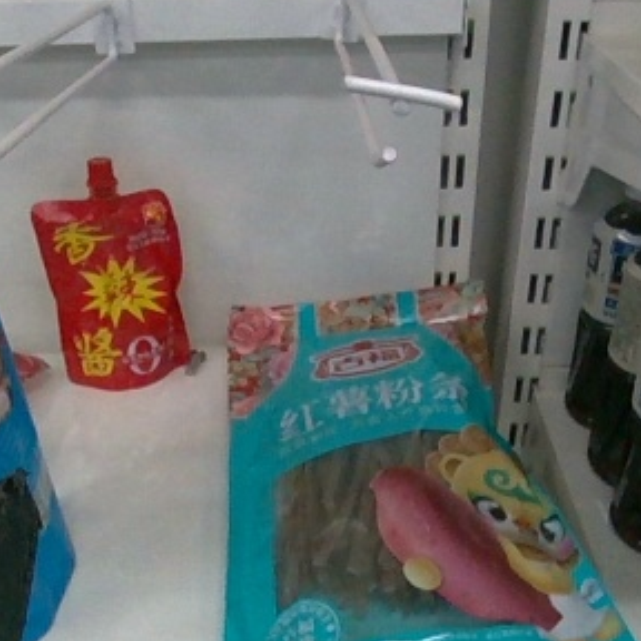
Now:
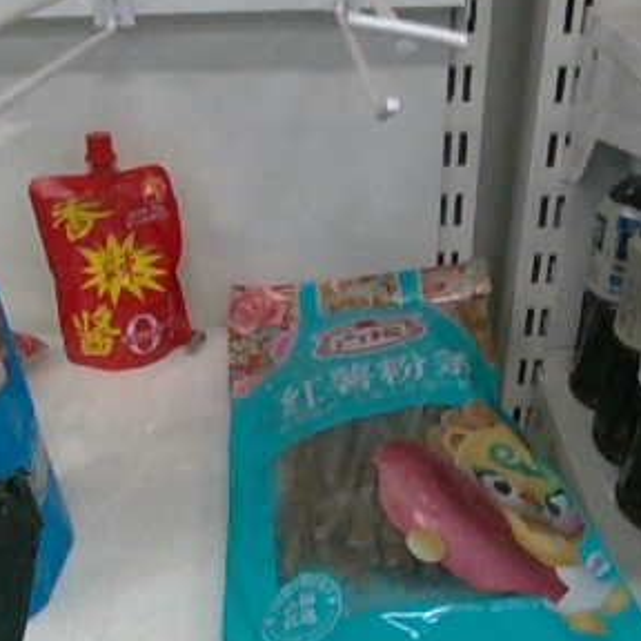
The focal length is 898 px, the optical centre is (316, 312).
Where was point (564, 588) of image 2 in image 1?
[557, 616]
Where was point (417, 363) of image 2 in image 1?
[414, 387]
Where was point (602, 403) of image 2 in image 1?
[597, 423]
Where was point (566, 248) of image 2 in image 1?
[562, 269]
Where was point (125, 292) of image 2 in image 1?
[126, 314]
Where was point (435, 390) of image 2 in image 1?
[431, 415]
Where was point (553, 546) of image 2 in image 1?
[546, 573]
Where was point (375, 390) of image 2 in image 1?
[372, 414]
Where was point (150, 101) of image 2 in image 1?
[150, 125]
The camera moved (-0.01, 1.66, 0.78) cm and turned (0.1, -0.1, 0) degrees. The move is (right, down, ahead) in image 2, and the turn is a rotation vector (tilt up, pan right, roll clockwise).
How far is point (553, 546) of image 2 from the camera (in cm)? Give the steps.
Same point in image 1: (546, 573)
Lens distortion: small
With the camera's turn undone = (546, 573) rotated by (-0.1, 0.1, 0) degrees = (548, 575)
Shift in y = 575 - 546 = 29 px
Pixels from centre = 575 - 312 = 263 px
Depth = (focal length × move down - pixels from centre × move ahead) / shift = (898 × 1.66 - 263 × 0.78) / 29 = (1490.68 - 205.14) / 29 = 1285.54 / 29 = 44.3 cm
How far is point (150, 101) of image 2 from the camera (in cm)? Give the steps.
Same point in image 1: (150, 125)
Lens distortion: small
With the camera's turn undone = (150, 125) rotated by (-0.1, 0.1, 0) degrees = (152, 127)
Shift in y = 127 - 101 = 26 px
Pixels from centre = 127 - 312 = -185 px
Depth = (focal length × move down - pixels from centre × move ahead) / shift = (898 × 1.66 - (-185) × 0.78) / 26 = (1490.68 - (-144.3)) / 26 = 1634.98 / 26 = 62.9 cm
